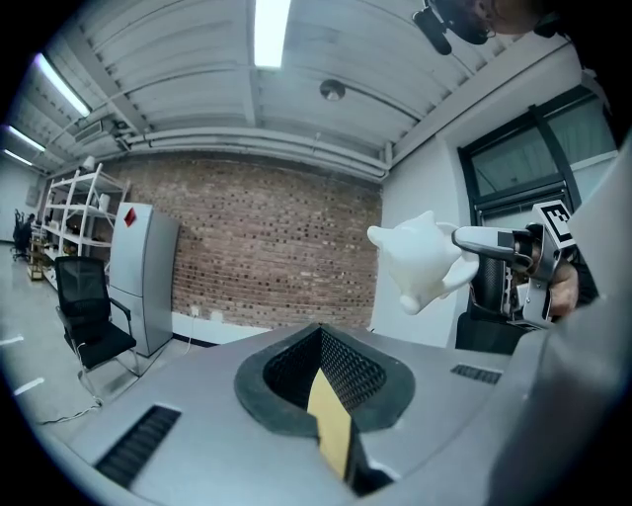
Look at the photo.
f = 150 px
<question>Looking at this photo, what's the depth of point (385, 147)?</question>
<answer>5.2 feet from the camera.</answer>
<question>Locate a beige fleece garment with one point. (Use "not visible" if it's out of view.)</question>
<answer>not visible</answer>
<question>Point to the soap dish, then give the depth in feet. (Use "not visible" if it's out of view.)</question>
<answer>not visible</answer>
<question>is there a brick wall here
(yes/no)</question>
<answer>yes</answer>
